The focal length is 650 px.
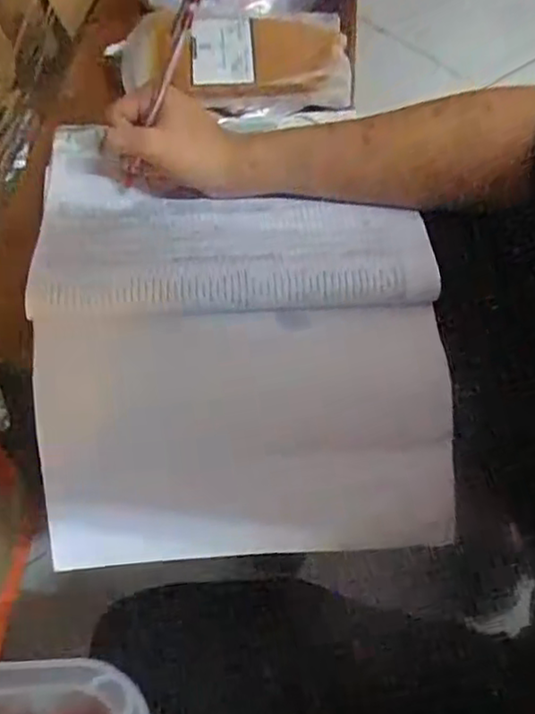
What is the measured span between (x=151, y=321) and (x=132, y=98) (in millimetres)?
167

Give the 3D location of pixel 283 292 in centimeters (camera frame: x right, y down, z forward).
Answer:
(1.1, -4.6, 47.1)

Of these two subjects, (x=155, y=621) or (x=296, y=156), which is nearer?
(x=296, y=156)

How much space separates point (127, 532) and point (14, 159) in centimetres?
36.7

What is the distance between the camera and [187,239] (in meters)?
0.483

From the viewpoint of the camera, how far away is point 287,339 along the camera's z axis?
0.480m

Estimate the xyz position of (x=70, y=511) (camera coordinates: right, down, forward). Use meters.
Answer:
(-0.146, 0.115, 0.476)

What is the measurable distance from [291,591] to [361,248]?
0.287 meters

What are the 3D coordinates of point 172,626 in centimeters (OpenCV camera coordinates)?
(-7.8, 22.0, 52.9)

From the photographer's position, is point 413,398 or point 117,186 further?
point 117,186

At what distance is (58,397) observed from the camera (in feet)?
1.544

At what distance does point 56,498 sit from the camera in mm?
475

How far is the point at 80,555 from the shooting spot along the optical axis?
0.472 m

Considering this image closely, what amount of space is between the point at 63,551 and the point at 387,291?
302mm

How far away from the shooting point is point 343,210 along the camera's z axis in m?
0.508

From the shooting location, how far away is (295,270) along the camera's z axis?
1.546 feet

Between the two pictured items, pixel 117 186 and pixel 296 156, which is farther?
pixel 117 186

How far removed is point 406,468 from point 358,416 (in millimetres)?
50

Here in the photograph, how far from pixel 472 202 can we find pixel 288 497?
0.250m

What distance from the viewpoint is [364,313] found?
1.572 ft

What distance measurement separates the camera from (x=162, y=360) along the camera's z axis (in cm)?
47.7
